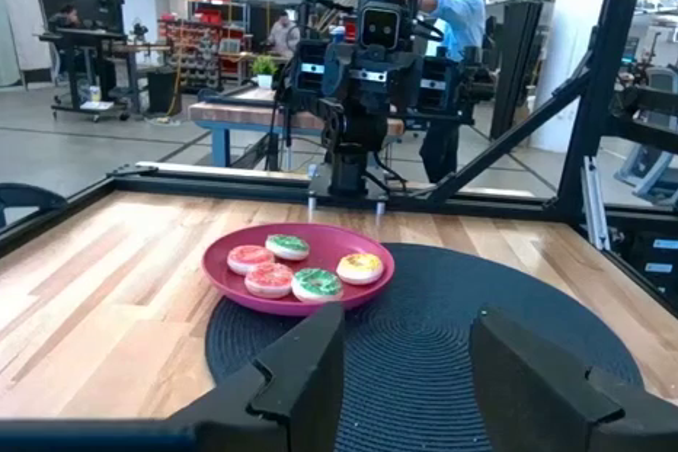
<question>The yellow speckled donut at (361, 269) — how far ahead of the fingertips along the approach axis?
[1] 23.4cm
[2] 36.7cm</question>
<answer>2</answer>
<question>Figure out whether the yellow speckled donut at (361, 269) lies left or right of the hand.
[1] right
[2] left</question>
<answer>2</answer>
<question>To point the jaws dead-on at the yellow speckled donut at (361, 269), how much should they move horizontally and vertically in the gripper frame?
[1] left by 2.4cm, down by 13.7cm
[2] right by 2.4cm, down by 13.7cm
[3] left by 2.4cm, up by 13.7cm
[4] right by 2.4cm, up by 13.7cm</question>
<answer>1</answer>
